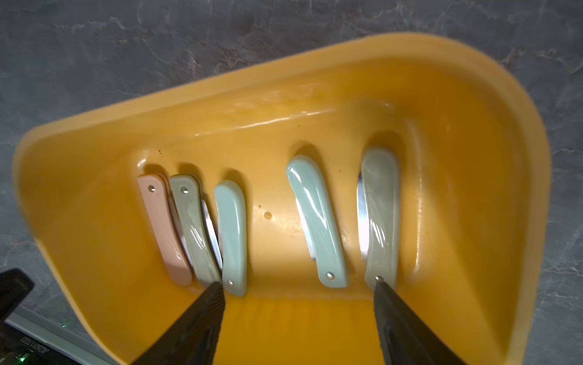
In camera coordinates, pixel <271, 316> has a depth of 17.4 cm.
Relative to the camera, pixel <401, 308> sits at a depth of 7.6 cm.
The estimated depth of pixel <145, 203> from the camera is 17.1 cm.
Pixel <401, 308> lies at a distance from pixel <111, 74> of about 23.1 cm.
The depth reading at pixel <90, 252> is 14.7 cm.
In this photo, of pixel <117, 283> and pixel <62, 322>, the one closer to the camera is pixel <117, 283>.
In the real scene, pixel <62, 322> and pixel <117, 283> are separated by 24.9 cm, point to point.
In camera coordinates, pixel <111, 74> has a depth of 15.7 cm.
